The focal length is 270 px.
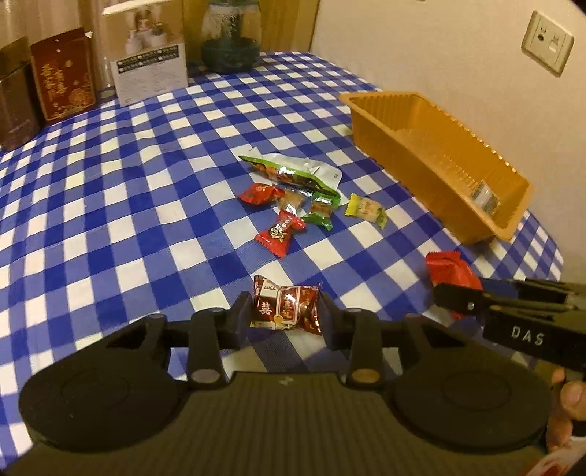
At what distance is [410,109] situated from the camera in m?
0.405

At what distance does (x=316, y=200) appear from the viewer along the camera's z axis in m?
0.268

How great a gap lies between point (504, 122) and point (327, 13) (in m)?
0.511

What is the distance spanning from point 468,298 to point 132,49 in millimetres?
527

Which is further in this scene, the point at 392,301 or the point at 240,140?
the point at 240,140

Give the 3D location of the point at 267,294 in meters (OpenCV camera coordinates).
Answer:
(-0.010, 0.035, 0.149)

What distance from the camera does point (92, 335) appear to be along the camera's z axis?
0.165m

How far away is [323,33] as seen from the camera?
591mm

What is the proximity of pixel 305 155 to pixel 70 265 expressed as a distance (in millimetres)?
295

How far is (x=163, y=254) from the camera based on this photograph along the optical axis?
8.84 inches

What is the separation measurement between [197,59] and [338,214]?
49.8cm

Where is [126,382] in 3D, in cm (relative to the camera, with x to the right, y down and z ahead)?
(-3.9, 3.7, 5.1)

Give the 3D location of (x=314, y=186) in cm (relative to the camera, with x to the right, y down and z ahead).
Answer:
(2.9, -4.6, 27.5)

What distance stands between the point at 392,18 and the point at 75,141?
25.41 inches

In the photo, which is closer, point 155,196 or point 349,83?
point 155,196

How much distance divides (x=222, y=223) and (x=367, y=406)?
224 millimetres

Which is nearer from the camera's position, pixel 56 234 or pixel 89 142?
pixel 56 234

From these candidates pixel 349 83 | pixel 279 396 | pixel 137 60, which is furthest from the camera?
pixel 349 83

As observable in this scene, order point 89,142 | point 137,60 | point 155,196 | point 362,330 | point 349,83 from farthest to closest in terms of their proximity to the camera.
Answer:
point 349,83, point 137,60, point 89,142, point 155,196, point 362,330

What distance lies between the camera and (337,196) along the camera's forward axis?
0.887 feet

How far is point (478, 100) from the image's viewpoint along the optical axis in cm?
36.4

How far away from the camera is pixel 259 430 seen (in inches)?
1.71

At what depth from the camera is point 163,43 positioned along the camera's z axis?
0.338m
